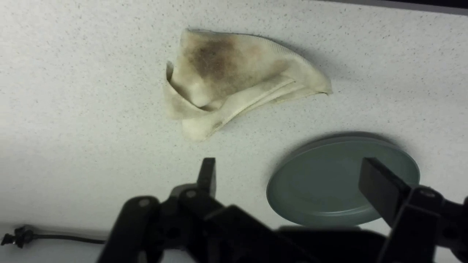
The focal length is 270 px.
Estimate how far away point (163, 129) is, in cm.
43.7
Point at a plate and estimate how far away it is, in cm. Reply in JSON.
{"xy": [321, 182], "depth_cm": 49.0}
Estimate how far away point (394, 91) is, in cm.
36.5
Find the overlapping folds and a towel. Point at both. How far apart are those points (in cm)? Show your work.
Overlapping folds: at (252, 95), depth: about 36.2 cm
Towel: at (234, 69), depth: about 32.9 cm
Difference in the image plane: about 3.7 cm
Depth difference = 36.2 - 32.9 = 3.3 cm
Distance = sqrt(difference in the image plane^2 + depth difference^2) = sqrt(3.7^2 + 3.3^2) = 5.0 cm
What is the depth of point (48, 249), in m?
0.70
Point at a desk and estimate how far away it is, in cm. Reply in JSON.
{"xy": [91, 146], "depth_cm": 47.3}
